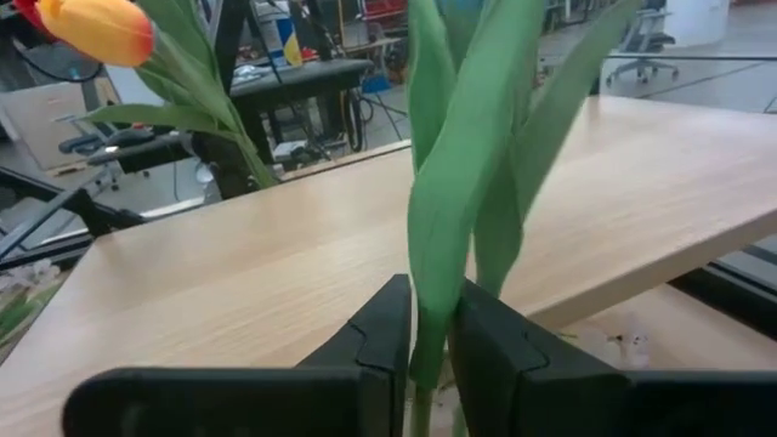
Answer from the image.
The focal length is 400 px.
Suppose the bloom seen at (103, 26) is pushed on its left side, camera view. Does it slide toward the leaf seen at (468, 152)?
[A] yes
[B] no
[A] yes
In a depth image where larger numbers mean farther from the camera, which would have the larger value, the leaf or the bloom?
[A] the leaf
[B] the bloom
[B] the bloom
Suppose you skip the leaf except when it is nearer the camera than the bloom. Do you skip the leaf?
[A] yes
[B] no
[B] no
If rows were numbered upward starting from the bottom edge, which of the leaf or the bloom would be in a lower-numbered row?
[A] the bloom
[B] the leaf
[B] the leaf
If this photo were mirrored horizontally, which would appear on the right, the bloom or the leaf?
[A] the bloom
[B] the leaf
[A] the bloom
